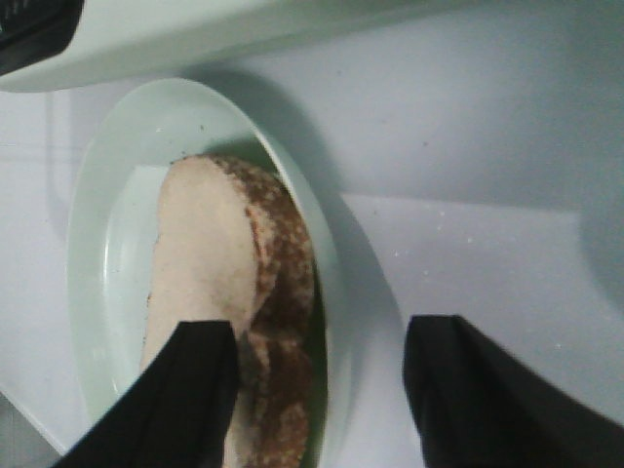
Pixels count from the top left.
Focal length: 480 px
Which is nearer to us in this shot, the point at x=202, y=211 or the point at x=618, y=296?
The point at x=618, y=296
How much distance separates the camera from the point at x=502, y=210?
12.1 centimetres
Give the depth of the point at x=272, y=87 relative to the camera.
17.6 centimetres
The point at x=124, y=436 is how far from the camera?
8.5 centimetres
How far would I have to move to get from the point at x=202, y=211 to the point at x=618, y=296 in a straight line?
10.8 centimetres
